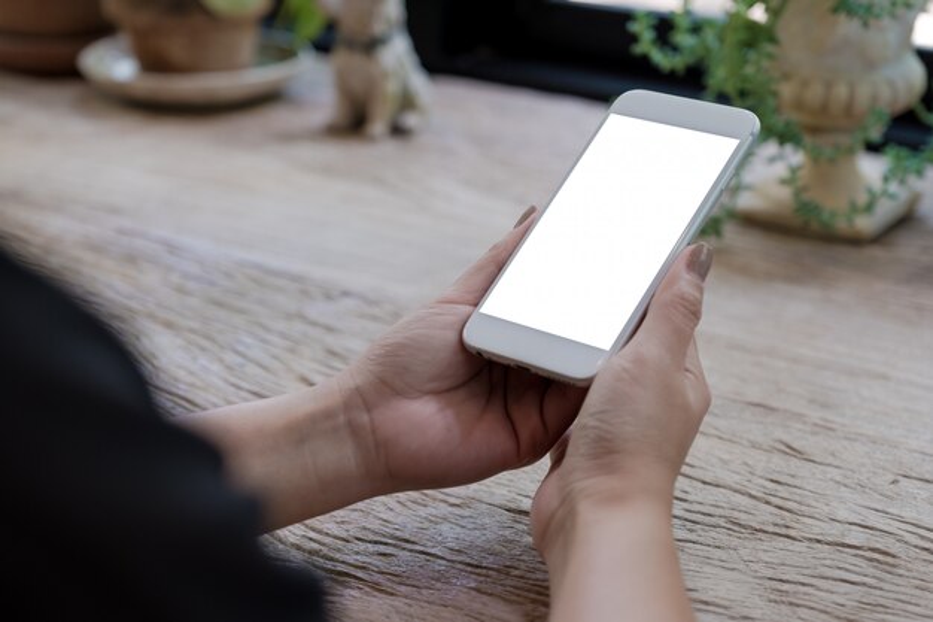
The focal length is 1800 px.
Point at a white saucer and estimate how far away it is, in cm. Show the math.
Pixel: (188, 85)
Edge pixels: (78, 67), (298, 73)
Size in the image = sqrt((298 - 78)**2 + (73 - 67)**2) = 220 px
True size ~ 14.4 cm
Distance from the camera = focal length * true size / size in the image = 1800 * 14.4 / 220 = 117.8 cm
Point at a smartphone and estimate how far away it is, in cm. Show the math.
Pixel: (610, 234)
Edge pixels: (508, 363), (711, 103)
Size in the image = sqrt((711 - 508)**2 + (363 - 103)**2) = 330 px
True size ~ 12.3 cm
Distance from the camera = focal length * true size / size in the image = 1800 * 12.3 / 330 = 67.1 cm
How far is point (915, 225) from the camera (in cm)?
96.0
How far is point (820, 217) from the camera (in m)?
0.916
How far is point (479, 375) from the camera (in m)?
0.670
